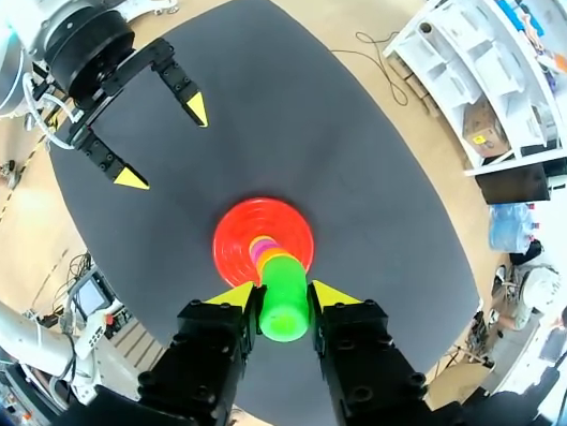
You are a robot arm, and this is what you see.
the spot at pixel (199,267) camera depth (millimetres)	374
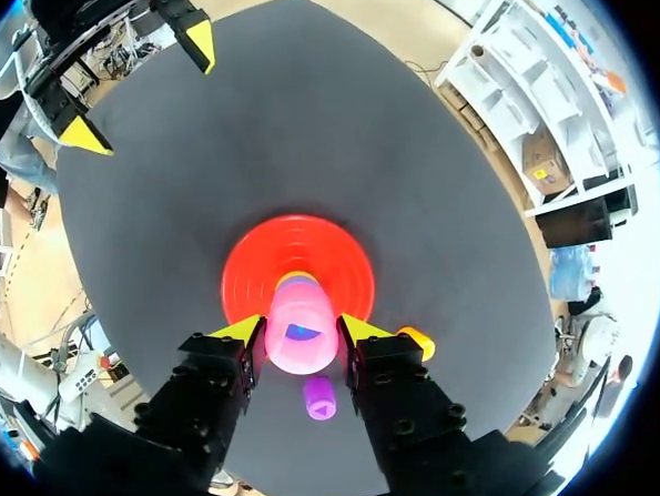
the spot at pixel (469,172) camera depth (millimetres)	317
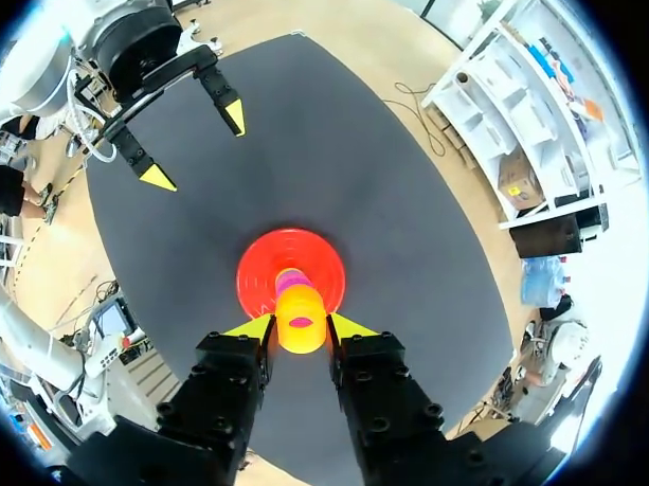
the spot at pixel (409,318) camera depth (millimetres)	387
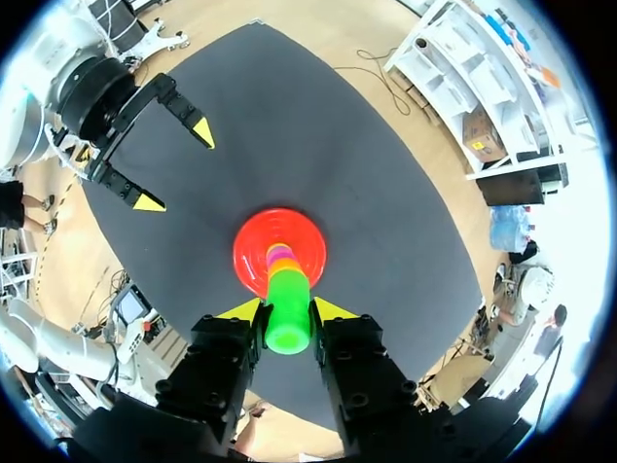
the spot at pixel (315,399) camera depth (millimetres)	425
